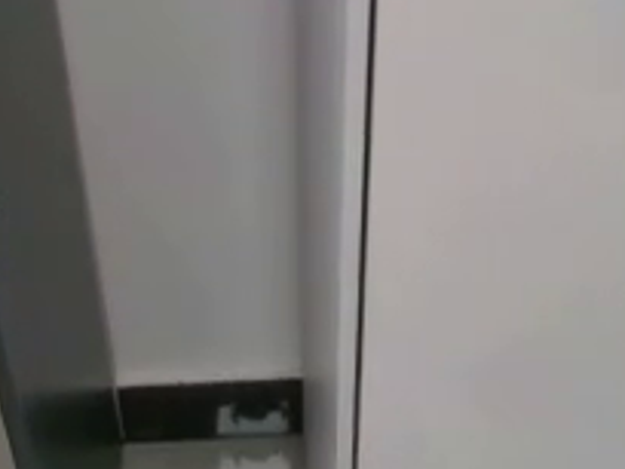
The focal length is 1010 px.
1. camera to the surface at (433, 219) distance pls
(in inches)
18.1 inches
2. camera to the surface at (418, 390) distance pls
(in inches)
20.9 inches
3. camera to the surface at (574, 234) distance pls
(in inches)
18.5 inches
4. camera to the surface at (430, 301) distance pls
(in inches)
19.4 inches
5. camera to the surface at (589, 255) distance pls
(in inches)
18.9 inches
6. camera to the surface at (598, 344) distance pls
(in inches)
20.4 inches
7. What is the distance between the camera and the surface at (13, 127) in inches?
19.8 inches
